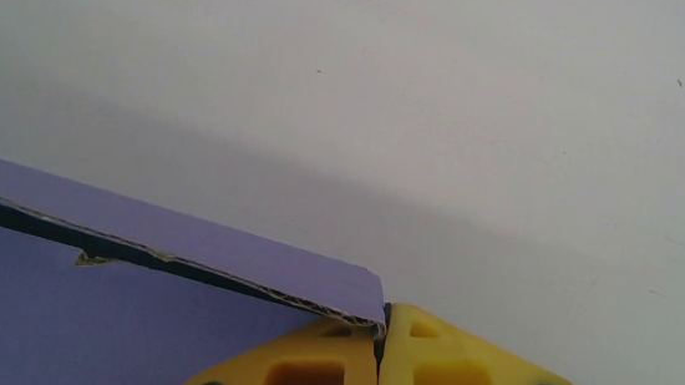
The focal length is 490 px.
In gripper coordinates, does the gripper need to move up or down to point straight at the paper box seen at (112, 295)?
down

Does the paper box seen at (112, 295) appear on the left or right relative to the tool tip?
left

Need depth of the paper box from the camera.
19.3 centimeters

